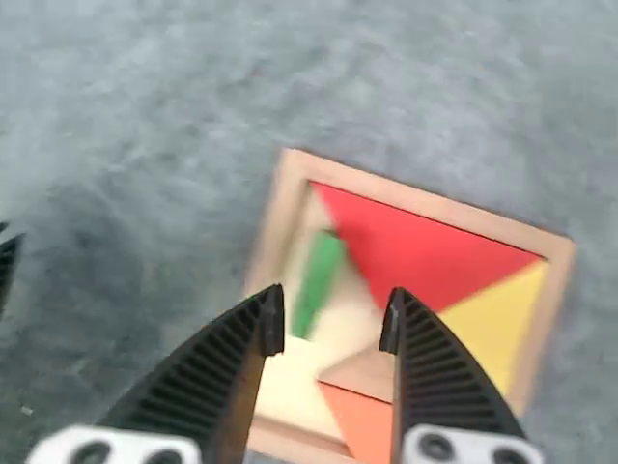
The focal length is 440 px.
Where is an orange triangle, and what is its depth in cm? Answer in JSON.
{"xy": [363, 418], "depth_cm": 17.8}
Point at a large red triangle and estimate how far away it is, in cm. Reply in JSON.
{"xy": [400, 248], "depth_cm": 17.4}
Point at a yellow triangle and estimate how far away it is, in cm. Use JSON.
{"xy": [490, 321], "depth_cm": 17.4}
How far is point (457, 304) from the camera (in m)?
0.174
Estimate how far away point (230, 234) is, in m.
0.180
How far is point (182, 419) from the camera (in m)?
0.079
